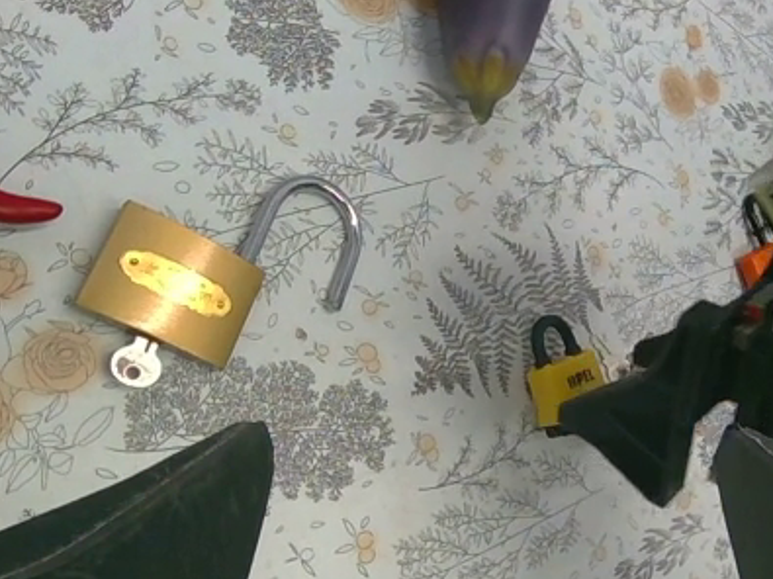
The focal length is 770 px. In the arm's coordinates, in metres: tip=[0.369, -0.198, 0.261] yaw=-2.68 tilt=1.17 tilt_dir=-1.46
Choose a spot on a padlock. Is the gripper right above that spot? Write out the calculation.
Padlock: at (552, 382)
Going straight down, the gripper lands at: (150, 461)
Gap right in the picture ≈ 0.209 m
Gap up in the picture ≈ 0.049 m
Picture right, in the arm's axes = (cos(yaw), sin(yaw)) = (cos(-2.68), sin(-2.68)) = (-0.895, -0.445)
Picture up, in the arm's axes = (-sin(yaw), cos(yaw)) = (0.445, -0.895)
Move = gap right × picture right + gap up × picture up = 0.209 × (-0.895, -0.445) + 0.049 × (0.445, -0.895) = (-0.165, -0.137) m
Goal = tip + move = (0.369, -0.198) + (-0.165, -0.137) = (0.204, -0.335) m
Length of the move = √((-0.165)² + (-0.137)²) = 0.214 m
Lined up (within 0.02 m)? 0.214 ≥ 0.02, so no
